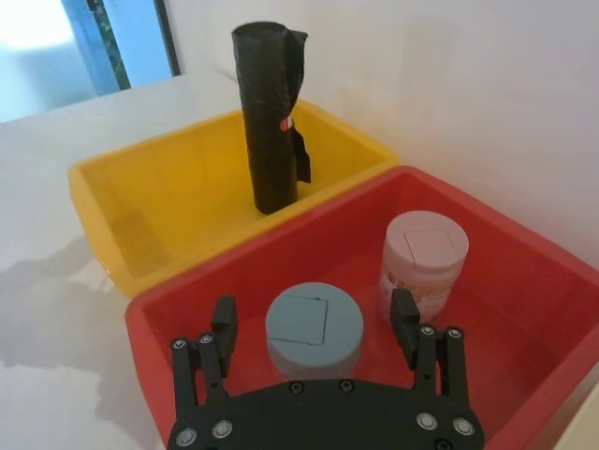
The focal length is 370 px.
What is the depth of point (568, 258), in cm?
22.2
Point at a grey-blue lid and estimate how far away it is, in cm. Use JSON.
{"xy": [314, 328], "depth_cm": 17.9}
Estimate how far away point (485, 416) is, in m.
0.222
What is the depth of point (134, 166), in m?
0.342
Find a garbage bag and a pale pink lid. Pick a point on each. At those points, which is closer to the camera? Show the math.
Garbage bag: at (270, 116), depth: about 28.6 cm
Pale pink lid: at (426, 258), depth: about 21.0 cm
Comparison: 21.0 < 28.6
Closer to the camera: pale pink lid
